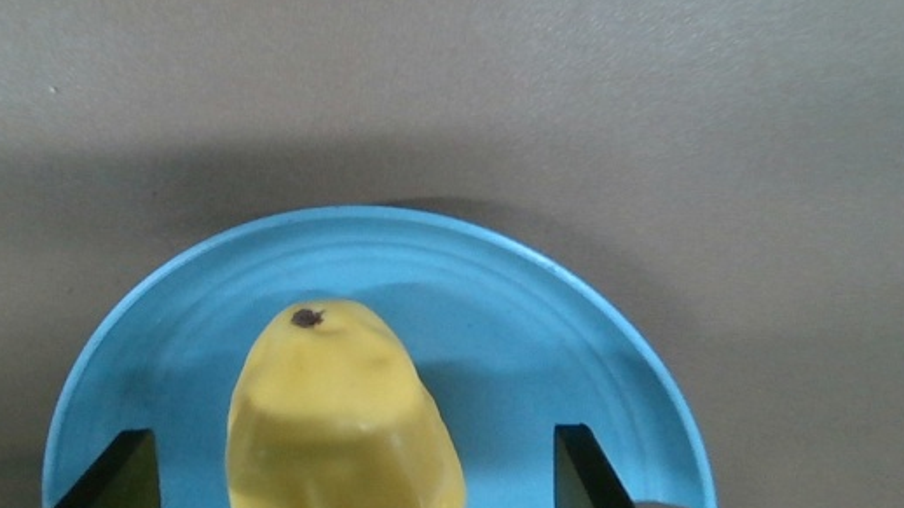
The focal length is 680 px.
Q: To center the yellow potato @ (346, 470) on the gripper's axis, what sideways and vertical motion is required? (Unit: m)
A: 0.002 meters left and 0.003 meters down.
